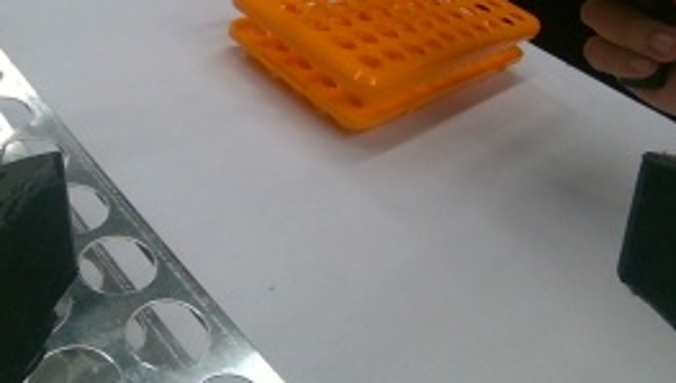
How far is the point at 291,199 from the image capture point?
289 millimetres

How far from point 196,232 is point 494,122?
0.255 meters

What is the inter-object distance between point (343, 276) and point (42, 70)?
206 millimetres

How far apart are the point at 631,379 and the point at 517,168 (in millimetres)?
150

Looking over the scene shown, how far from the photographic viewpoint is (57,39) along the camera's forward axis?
32.8 cm

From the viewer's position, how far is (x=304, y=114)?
0.350 meters

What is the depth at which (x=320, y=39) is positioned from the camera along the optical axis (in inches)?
12.76

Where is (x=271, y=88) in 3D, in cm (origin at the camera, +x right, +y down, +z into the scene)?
(-4.4, -6.7, 36.1)

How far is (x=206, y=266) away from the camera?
239 millimetres

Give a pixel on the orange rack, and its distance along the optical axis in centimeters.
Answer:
[384,34], 36.8 centimeters

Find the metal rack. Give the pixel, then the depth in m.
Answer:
(129,266), 0.139 m

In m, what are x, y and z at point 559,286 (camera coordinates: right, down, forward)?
(0.113, 0.049, 0.301)

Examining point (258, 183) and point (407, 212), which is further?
point (407, 212)

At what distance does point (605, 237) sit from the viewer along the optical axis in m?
0.349

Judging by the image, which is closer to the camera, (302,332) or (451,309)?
(302,332)

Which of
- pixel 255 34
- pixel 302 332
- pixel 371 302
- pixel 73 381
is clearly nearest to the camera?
pixel 73 381

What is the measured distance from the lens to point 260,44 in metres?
0.357

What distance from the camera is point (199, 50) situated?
0.371 m

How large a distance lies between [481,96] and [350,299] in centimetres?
25.2
